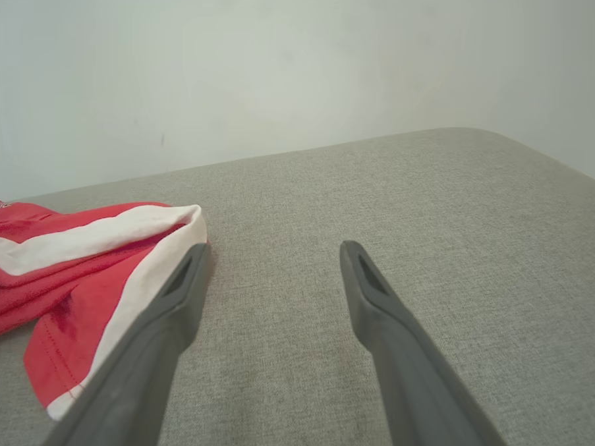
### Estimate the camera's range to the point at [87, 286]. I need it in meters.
0.179 meters

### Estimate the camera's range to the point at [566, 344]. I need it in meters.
0.164 meters

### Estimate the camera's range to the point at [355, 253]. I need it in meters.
0.104 meters

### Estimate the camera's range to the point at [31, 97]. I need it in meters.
0.504 meters

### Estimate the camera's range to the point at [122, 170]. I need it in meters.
0.580 meters

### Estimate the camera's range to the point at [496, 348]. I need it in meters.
0.165 meters

